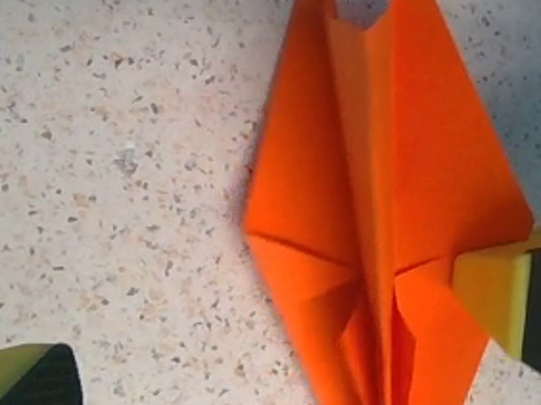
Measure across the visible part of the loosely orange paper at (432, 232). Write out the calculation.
Actual size ≈ 10.1 cm
Endpoints: (274, 302), (520, 194)
Apparent size = √((520 − 274)² + (302 − 194)²) = 269 px
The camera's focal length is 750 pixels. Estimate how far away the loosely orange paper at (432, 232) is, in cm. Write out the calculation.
Distance from the camera = focal length × actual size ÷ apparent size = 750 × 10.1 ÷ 269 = 28.2 cm
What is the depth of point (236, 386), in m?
0.248
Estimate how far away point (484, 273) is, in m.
0.252
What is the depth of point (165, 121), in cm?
24.7
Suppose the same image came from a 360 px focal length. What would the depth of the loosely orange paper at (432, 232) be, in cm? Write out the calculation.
Distance from the camera = focal length × actual size ÷ apparent size = 360 × 10.1 ÷ 269 = 13.5 cm
